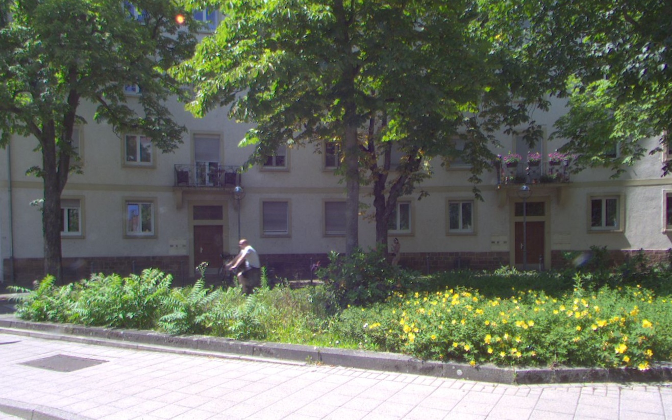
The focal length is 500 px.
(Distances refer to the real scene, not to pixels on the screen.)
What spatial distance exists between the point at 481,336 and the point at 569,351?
0.81 m

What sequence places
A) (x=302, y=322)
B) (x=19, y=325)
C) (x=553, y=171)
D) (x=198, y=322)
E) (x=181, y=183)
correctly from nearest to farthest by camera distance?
(x=198, y=322)
(x=302, y=322)
(x=19, y=325)
(x=181, y=183)
(x=553, y=171)

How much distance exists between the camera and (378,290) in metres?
7.95

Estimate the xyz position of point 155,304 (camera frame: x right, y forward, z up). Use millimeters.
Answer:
(-3105, 8355, -1563)

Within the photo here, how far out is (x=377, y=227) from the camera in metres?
21.2

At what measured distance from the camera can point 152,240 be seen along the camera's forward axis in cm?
2220

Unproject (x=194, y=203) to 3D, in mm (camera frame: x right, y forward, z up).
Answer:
(-6557, 22949, 292)

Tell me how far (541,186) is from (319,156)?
33.5 feet

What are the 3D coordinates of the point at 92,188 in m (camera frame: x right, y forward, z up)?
(-10.58, 21.36, 0.93)

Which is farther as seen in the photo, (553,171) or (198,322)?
(553,171)

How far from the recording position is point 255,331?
7.02 m

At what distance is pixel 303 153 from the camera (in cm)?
2437

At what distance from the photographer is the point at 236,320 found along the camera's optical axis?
768cm

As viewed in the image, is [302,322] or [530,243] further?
[530,243]

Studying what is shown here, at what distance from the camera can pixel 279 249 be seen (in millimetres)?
23829

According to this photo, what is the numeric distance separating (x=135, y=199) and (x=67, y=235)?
3.18m

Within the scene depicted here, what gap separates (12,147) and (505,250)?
2215 cm

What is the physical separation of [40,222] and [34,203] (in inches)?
150

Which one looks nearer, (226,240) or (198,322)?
(198,322)

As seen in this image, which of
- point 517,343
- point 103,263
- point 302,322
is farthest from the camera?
point 103,263

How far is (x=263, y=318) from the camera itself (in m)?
7.26

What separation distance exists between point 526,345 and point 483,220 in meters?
20.1

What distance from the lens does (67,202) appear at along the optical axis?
21.0 m
